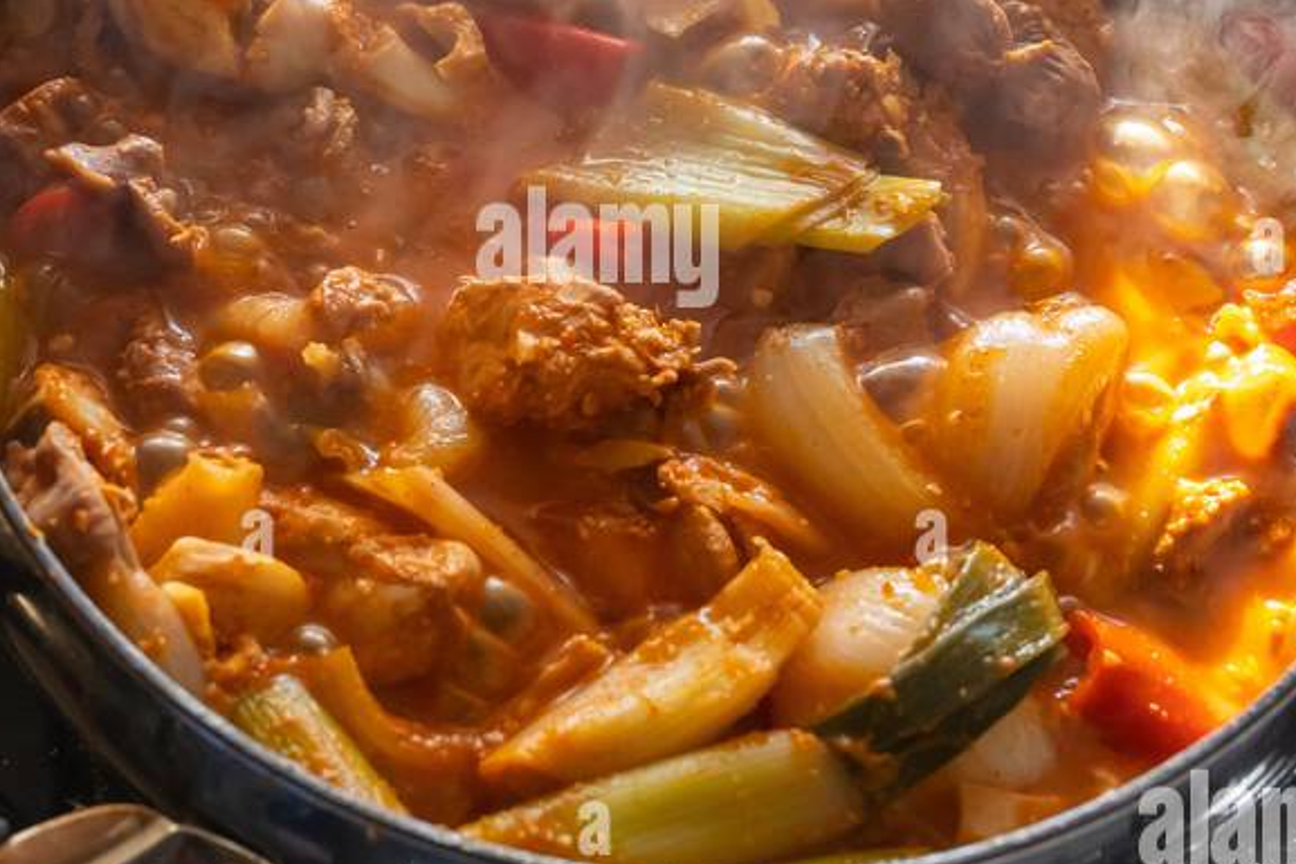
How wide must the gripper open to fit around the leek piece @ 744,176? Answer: 2.7 cm
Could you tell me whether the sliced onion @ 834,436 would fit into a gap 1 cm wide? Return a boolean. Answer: false
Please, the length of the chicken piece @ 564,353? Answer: 4.7 cm
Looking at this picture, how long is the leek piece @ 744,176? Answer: 7.8 cm
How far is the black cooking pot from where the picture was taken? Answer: 54.1 cm
